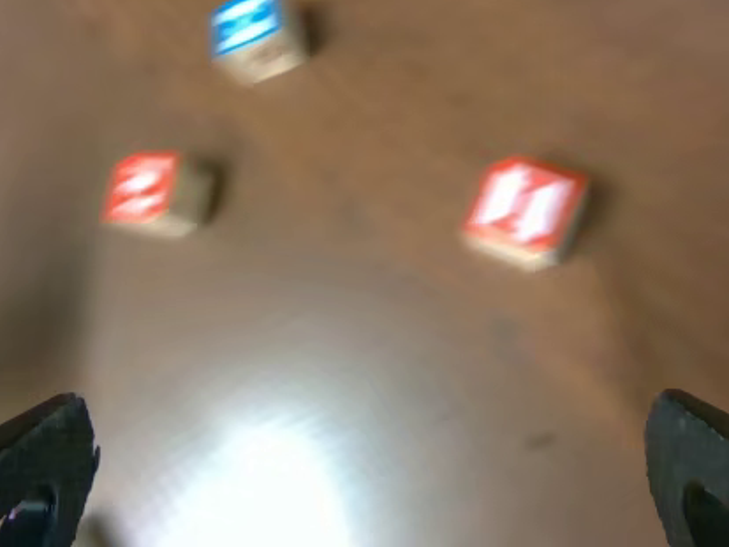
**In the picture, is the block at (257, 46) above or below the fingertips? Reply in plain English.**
The block at (257, 46) appears above the fingertips in the picture.

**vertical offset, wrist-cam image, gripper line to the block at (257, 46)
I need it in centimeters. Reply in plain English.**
In the gripper frame, the vertical correction needed to align with the block at (257, 46) is 3.7 cm up.

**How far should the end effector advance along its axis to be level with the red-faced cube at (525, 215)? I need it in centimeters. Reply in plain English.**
Along the tool axis, the red-faced cube at (525, 215) sits beyond the tool tip by 11.6 cm.

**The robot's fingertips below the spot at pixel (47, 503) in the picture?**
No.

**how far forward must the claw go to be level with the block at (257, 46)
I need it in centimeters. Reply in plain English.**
Moving straight along its axis, the tool tip reaches the level of the block at (257, 46) after 21.1 cm.

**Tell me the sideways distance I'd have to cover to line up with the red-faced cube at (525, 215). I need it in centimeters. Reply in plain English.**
Relative to the jaws, the side-to-side position of the red-faced cube at (525, 215) is 5.8 cm right.

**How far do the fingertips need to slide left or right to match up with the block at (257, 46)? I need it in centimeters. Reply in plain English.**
Measured sideways from the fingers, the position of the block at (257, 46) is 5.1 cm left.

